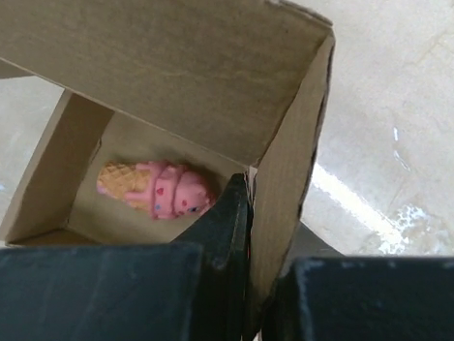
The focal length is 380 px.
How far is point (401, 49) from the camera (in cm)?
27.5
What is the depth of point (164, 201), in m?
0.23
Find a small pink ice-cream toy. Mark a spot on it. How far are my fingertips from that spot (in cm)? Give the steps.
Where the fingertips would meet: pixel (250, 181), depth ≈ 14.9 cm
Small pink ice-cream toy: pixel (164, 188), depth ≈ 22.7 cm
Forward = object depth − fingertip depth = 22.7 − 14.9 = 7.8 cm
Right of the fingertips ≈ -5.2 cm
Down from the fingertips ≈ 1.3 cm
Straight-line distance = √(forward² + right² + down²) = √(7.8² + (-5.2)² + 1.3²) = 9.5 cm
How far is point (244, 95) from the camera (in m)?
0.08
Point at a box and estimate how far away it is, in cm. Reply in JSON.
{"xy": [179, 62], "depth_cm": 7.6}
